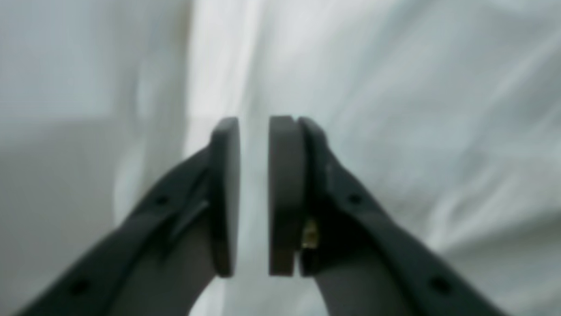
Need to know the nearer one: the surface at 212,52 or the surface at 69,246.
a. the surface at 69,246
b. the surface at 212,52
b.

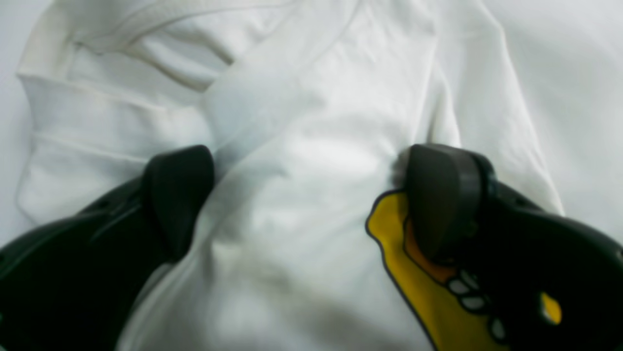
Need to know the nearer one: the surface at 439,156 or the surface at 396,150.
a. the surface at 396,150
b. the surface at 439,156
b.

